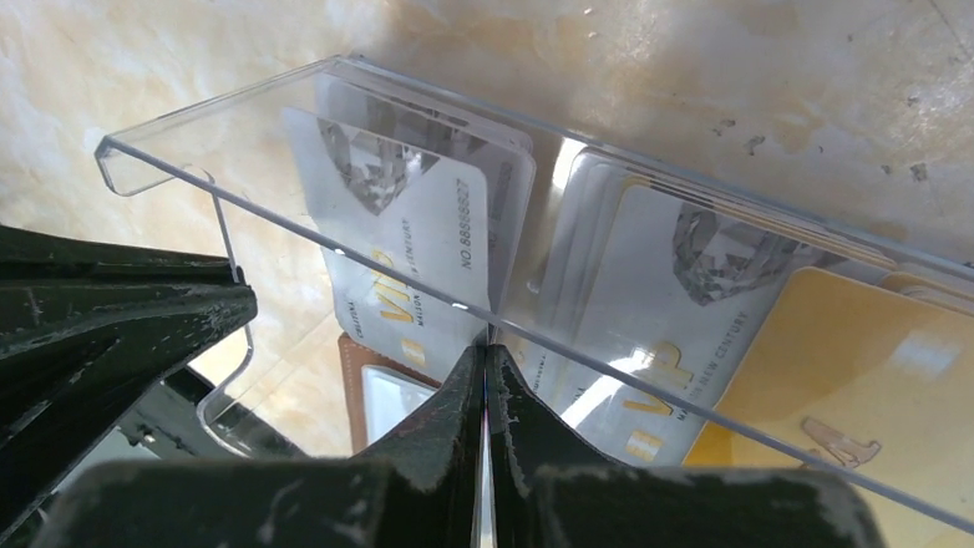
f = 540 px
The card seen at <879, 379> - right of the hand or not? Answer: Yep.
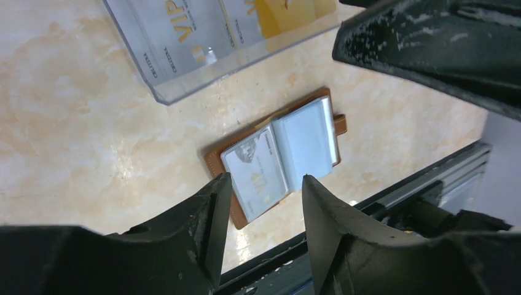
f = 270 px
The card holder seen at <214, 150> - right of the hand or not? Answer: Nope.
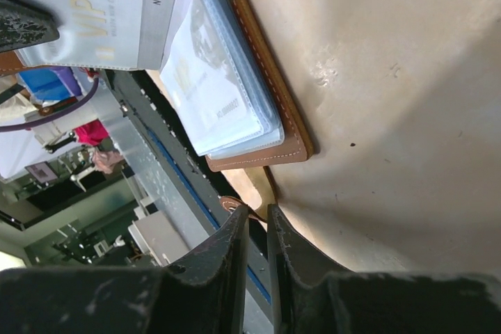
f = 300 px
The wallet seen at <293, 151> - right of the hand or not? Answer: Yep.
